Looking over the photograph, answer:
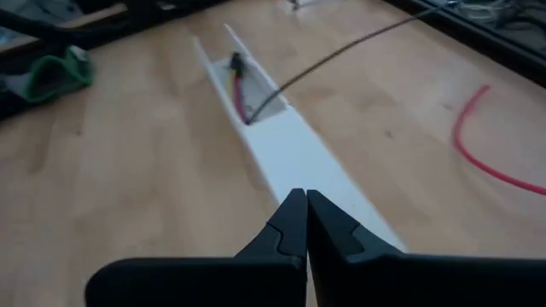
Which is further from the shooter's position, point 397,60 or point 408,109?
point 397,60

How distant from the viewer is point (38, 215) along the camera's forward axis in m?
0.28

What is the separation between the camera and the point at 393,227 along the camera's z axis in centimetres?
21.3

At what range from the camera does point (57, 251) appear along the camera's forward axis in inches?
9.77

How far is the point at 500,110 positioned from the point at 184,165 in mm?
315

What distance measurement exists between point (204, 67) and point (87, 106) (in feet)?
0.56

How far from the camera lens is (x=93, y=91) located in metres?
0.41

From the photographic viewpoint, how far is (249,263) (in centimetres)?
3.7

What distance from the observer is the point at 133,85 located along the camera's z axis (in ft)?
1.32

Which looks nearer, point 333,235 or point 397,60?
point 333,235

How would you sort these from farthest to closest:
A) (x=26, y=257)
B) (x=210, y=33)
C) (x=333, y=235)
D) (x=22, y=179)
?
(x=210, y=33)
(x=22, y=179)
(x=26, y=257)
(x=333, y=235)

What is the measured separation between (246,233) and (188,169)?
99mm

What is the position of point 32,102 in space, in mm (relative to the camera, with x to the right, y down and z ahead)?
(-355, -76, 399)

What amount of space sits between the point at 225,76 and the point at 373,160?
229 mm

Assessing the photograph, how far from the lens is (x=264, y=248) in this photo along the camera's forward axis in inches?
2.49

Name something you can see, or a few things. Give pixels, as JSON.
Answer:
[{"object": "cables", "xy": [237, 89]}]

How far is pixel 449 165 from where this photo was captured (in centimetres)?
23.9

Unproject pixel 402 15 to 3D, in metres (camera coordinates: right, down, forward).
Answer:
(0.177, -0.202, 0.402)
